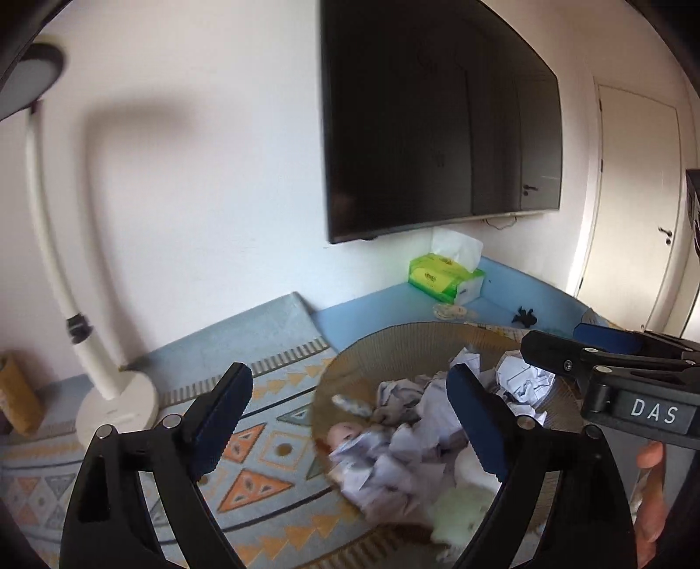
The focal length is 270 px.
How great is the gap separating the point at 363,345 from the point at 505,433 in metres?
0.225

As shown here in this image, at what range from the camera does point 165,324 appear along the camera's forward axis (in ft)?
1.127

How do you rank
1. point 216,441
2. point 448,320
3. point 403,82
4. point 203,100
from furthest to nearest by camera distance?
point 448,320 > point 403,82 > point 203,100 > point 216,441

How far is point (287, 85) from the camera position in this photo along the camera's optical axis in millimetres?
300

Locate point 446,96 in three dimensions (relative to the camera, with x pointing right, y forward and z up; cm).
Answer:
(16.5, 33.9, 32.6)

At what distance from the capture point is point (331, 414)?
210mm

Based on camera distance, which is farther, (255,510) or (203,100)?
(203,100)

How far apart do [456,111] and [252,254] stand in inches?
16.57

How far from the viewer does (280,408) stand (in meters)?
0.289

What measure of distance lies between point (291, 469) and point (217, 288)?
0.909ft

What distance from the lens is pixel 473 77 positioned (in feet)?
1.150

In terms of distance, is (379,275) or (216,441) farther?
(379,275)

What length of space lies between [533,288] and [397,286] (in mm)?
277

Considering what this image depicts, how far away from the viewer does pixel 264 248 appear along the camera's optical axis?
0.394m

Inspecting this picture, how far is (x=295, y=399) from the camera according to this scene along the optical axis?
0.301 metres

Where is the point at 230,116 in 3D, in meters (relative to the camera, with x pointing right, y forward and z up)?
(-0.158, 0.283, 0.239)

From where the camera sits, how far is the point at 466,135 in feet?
1.292

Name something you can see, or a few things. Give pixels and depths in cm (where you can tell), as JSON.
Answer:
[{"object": "patterned rug", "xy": [263, 442], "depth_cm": 24.6}, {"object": "white door", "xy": [630, 210]}, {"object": "big dark TV", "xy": [437, 118], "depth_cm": 34.8}]
